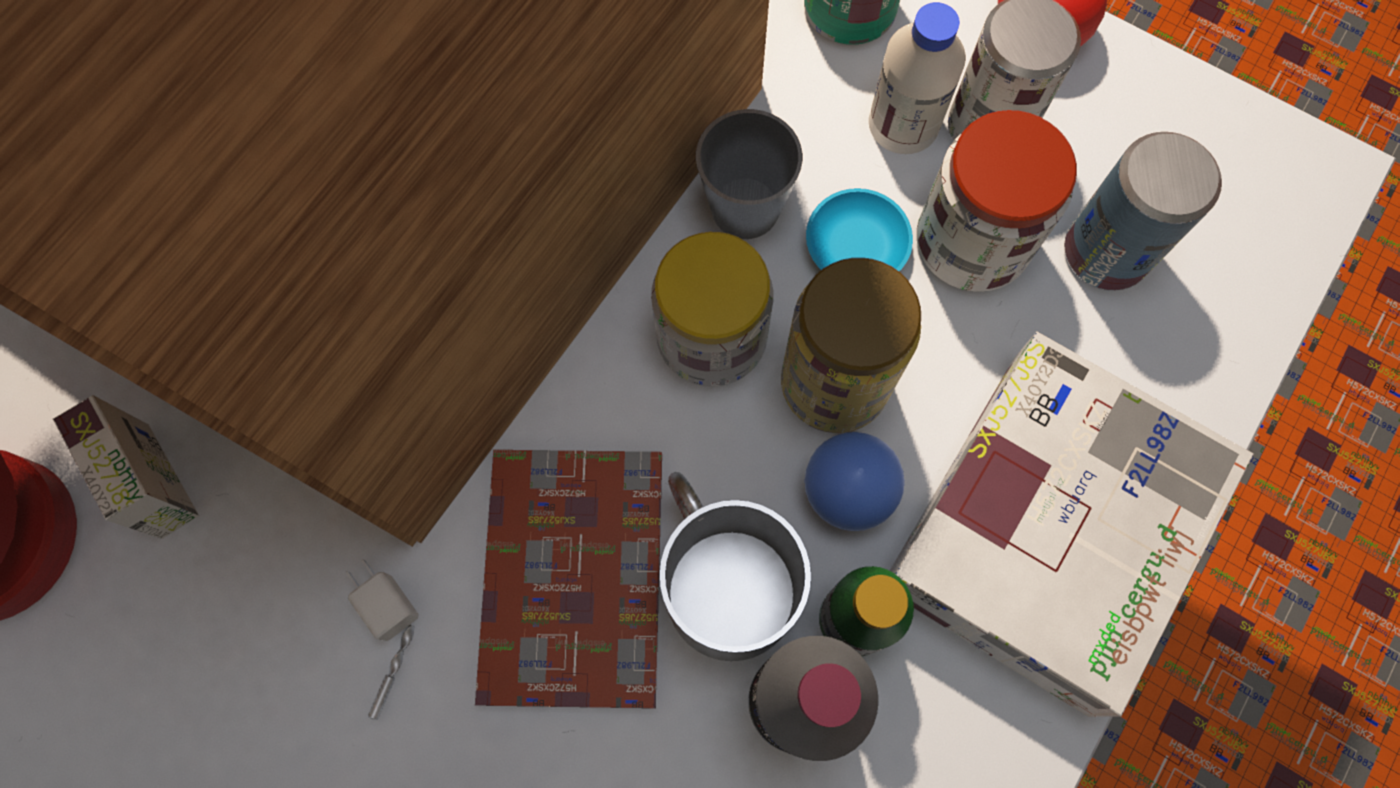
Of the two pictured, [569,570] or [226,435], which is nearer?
[226,435]

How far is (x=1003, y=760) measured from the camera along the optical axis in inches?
28.04

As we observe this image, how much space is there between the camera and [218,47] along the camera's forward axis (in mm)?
328

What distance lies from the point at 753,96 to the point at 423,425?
1.272 ft

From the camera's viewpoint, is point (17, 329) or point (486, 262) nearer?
point (486, 262)

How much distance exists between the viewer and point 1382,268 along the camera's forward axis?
5.603 feet

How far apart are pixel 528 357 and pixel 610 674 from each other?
0.219m

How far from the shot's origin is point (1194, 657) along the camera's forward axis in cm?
153.8

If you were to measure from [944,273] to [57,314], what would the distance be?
1.961ft

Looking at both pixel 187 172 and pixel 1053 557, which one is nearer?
pixel 187 172

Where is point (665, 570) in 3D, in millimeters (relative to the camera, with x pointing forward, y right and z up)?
(649, -21, -106)

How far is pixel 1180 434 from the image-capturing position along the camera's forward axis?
71.2 cm

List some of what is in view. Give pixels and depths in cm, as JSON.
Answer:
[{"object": "cup", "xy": [748, 170], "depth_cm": 82.2}]

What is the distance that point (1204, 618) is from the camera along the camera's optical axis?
5.097 feet

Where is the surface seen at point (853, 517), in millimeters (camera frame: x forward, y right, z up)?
(708, 100, -81)

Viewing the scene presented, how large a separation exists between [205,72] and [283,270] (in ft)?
0.353

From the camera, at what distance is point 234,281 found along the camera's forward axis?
0.401m

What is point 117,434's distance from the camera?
70.8cm
